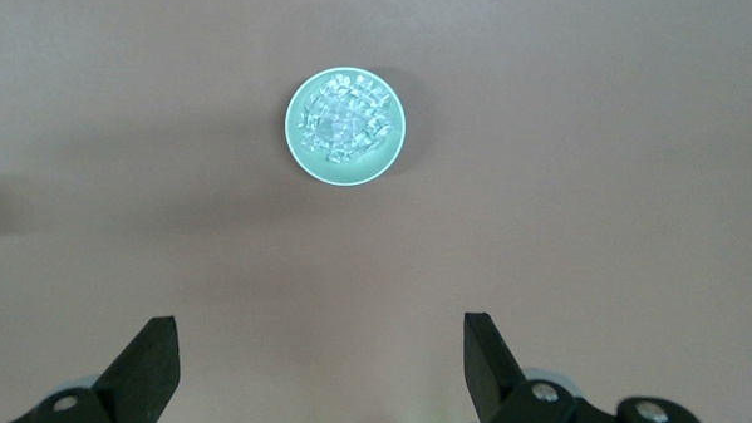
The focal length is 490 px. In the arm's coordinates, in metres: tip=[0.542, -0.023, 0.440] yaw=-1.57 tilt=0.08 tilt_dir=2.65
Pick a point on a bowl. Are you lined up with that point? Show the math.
Bowl: pixel (293, 142)
Going straight down, the gripper lands at: (353, 132)
Offset right in the image ≈ -0.069 m
Offset up in the image ≈ -0.009 m
Image right, in the arm's axes = (cos(yaw), sin(yaw)) = (cos(-1.57), sin(-1.57)) = (0.001, -1.000)
Image up, in the arm's axes = (-sin(yaw), cos(yaw)) = (1.000, 0.001)
Move = offset right × image right + offset up × image up = -0.069 × (0.001, -1.000) + (-0.009) × (1.000, 0.001) = (-0.009, 0.069) m
Goal = tip + move = (0.542, -0.023) + (-0.009, 0.069) = (0.533, 0.046) m
Length of the move = √((-0.009)² + 0.069²) = 0.070 m
Lined up (within 0.02 m)? 0.070 ≥ 0.02, so no
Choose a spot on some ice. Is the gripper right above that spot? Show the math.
Ice: pixel (345, 117)
Going straight down, the gripper lands at: (353, 132)
Offset right in the image ≈ -0.008 m
Offset up in the image ≈ 0.018 m
Image right, in the arm's axes = (cos(yaw), sin(yaw)) = (cos(-1.57), sin(-1.57)) = (0.001, -1.000)
Image up, in the arm's axes = (-sin(yaw), cos(yaw)) = (1.000, 0.001)
Move = offset right × image right + offset up × image up = -0.008 × (0.001, -1.000) + 0.018 × (1.000, 0.001) = (0.018, 0.008) m
Goal = tip + move = (0.542, -0.023) + (0.018, 0.008) = (0.560, -0.015) m
Length of the move = √(0.018² + 0.008²) = 0.01970 m
Lined up (within 0.02 m)? 0.01970 < 0.02, so yes
